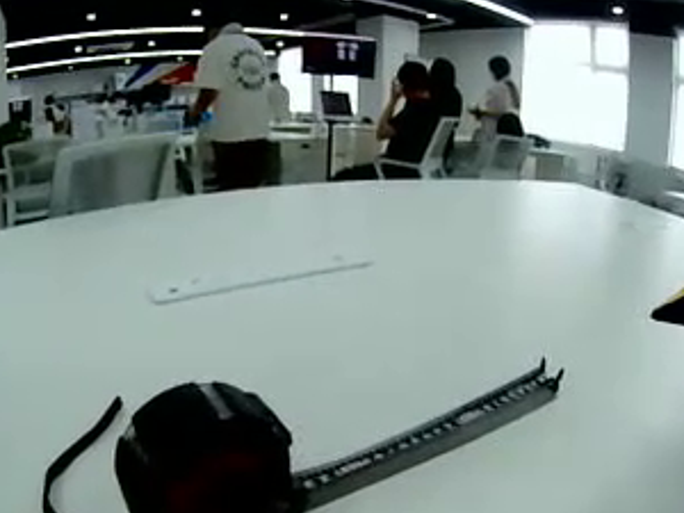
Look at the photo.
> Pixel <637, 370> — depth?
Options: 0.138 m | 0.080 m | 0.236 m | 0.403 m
0.403 m
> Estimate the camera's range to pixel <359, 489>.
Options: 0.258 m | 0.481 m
0.258 m
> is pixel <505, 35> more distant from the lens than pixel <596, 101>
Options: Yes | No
Yes
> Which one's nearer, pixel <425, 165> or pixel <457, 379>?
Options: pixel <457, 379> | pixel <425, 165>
pixel <457, 379>
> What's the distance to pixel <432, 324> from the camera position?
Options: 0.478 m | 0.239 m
0.478 m
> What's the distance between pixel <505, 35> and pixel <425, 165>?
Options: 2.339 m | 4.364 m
4.364 m
